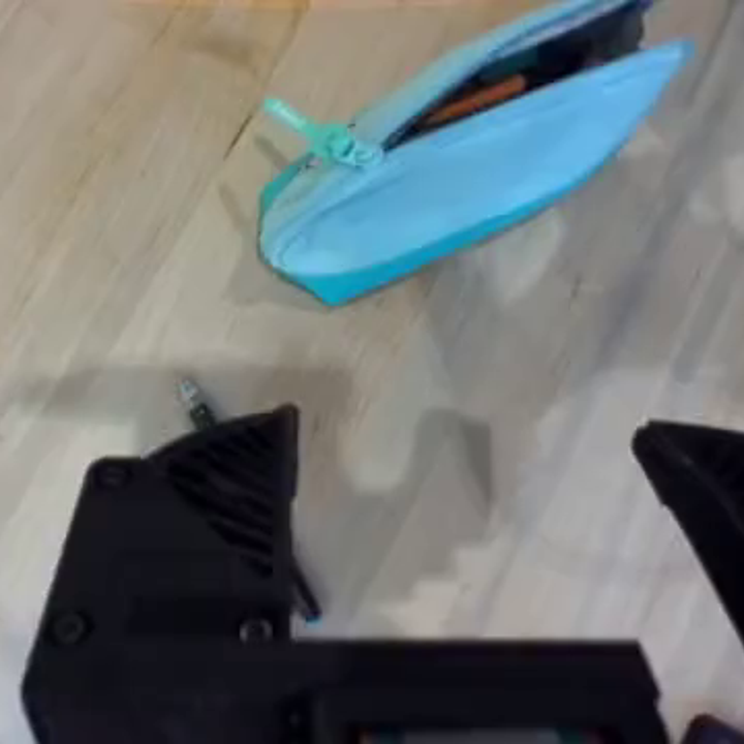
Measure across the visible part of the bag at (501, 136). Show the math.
True span ≈ 20.7 cm
Edges: (262, 216), (668, 81)
Span in pixels = √((668 - 262)² + (216 - 81)²) = 428 px
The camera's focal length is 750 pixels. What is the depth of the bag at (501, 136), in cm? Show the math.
Depth = focal length × true span / span in pixels = 750 × 20.7 / 428 = 36.3 cm
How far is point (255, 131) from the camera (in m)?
0.426
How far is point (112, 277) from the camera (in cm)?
40.5
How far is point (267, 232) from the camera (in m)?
0.381
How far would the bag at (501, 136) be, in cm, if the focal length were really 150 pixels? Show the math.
Depth = focal length × true span / span in pixels = 150 × 20.7 / 428 = 7.3 cm
